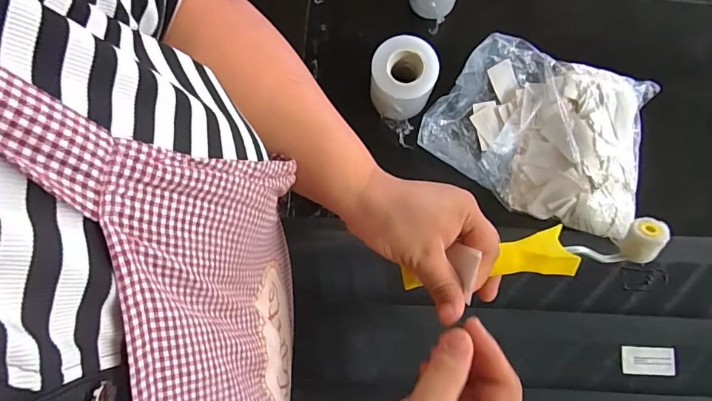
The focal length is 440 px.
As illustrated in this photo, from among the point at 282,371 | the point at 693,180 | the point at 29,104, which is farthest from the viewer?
the point at 693,180

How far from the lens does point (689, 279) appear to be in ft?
1.472

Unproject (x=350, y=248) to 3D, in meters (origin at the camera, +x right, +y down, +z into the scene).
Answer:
(-0.006, 0.050, 0.450)

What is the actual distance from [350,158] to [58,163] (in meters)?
0.188

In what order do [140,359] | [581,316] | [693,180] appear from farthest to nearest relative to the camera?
[693,180], [581,316], [140,359]

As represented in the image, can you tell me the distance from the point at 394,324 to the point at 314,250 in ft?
0.353

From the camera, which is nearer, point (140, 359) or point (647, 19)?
point (140, 359)

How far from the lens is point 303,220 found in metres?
0.453

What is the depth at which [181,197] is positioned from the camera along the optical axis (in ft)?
0.677

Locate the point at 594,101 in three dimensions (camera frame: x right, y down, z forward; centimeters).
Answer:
(24.2, -10.0, 44.5)

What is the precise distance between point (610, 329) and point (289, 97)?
1.253 feet

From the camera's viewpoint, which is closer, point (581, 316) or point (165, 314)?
point (165, 314)

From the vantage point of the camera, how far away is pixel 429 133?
0.455m

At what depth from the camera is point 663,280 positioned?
0.446m

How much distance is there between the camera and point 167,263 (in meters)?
0.202

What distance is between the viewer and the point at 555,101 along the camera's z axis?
1.488ft

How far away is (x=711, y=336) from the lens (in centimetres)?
43.5

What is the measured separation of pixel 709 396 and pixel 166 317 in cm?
50.2

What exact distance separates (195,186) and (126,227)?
0.122 feet

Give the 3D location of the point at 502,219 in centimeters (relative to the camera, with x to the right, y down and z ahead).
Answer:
(15.3, 2.0, 45.7)

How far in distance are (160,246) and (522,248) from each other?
263mm

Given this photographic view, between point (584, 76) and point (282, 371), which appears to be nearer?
point (282, 371)

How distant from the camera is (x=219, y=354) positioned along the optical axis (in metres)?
0.227
